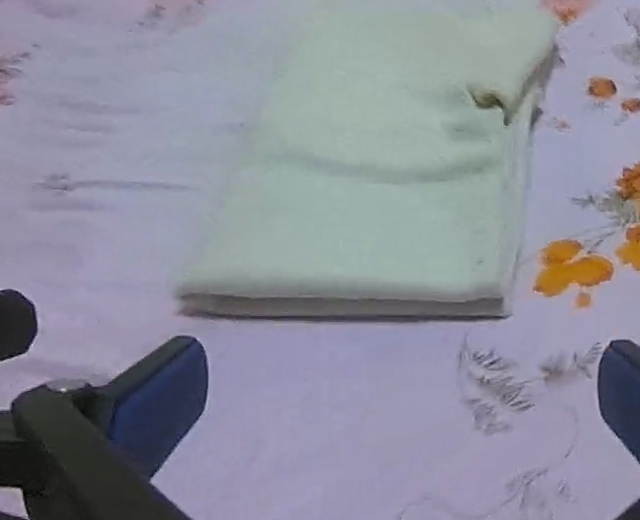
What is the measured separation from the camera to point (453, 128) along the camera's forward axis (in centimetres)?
50.0

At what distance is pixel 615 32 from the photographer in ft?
1.720

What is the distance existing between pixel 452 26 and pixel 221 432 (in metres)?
0.405

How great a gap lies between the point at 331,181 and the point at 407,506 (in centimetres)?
25.2

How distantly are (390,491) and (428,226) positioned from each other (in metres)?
0.174

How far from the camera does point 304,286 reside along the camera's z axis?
0.422 meters

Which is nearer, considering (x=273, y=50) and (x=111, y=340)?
(x=111, y=340)

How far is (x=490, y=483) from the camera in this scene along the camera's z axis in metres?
0.305

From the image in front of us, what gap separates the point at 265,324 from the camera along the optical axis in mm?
424

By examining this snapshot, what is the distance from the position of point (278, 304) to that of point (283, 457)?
106mm

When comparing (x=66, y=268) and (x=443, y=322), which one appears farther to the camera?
(x=66, y=268)

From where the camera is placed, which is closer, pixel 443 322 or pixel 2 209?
pixel 443 322

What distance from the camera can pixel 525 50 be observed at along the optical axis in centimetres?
54.1

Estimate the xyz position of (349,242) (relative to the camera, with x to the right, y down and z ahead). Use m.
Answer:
(0.017, -0.010, 0.445)

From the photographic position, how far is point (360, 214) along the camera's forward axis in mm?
463

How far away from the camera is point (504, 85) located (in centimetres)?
51.7

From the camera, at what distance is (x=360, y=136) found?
0.530 m

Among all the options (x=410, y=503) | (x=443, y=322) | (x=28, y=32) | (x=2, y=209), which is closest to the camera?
(x=410, y=503)

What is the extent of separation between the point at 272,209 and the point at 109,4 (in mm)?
503

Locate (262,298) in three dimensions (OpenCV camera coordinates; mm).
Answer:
(-34, 23, 434)

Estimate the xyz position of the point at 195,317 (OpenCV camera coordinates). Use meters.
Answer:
(-0.077, 0.036, 0.450)

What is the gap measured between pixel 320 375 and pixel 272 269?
85 millimetres

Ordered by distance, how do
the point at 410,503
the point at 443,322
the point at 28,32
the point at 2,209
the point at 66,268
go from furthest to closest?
the point at 28,32 → the point at 2,209 → the point at 66,268 → the point at 443,322 → the point at 410,503
